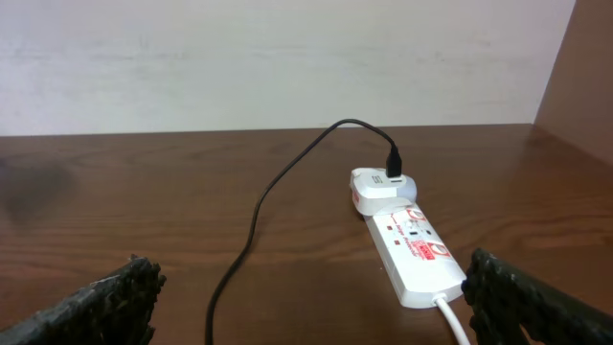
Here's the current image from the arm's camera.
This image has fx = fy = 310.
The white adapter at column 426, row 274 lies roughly 8.7in from the fingertips.
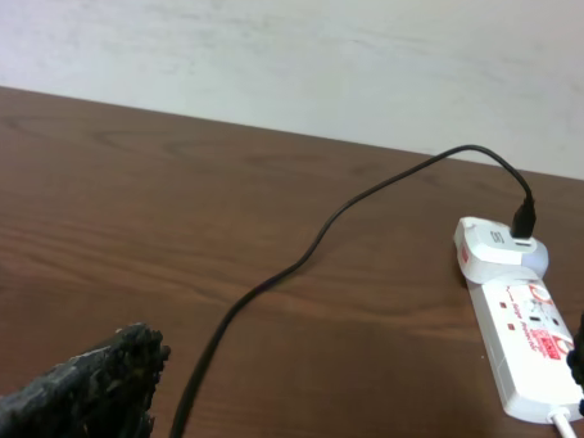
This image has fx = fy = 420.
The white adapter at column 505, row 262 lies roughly 10.6in from the fingertips.
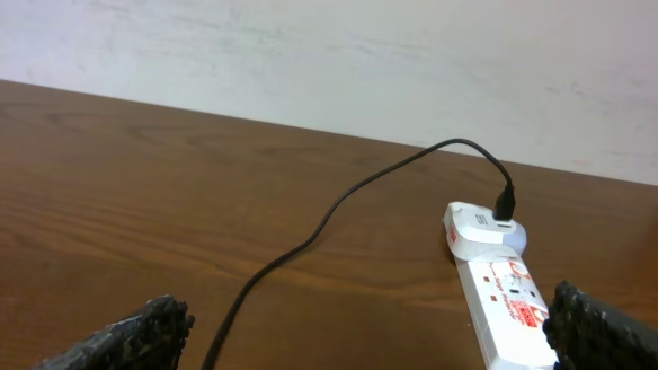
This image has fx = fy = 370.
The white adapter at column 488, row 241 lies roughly 10.7in from the fingertips.
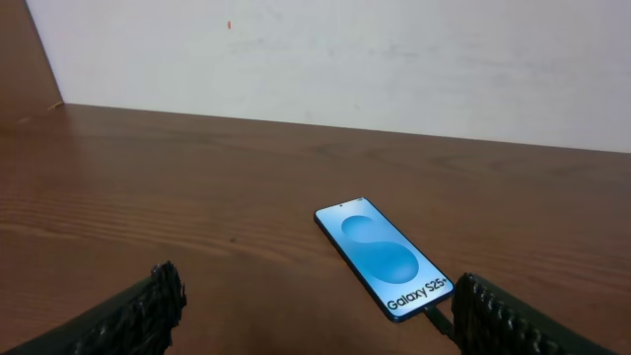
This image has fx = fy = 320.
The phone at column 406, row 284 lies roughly 8.9in from the fingertips.
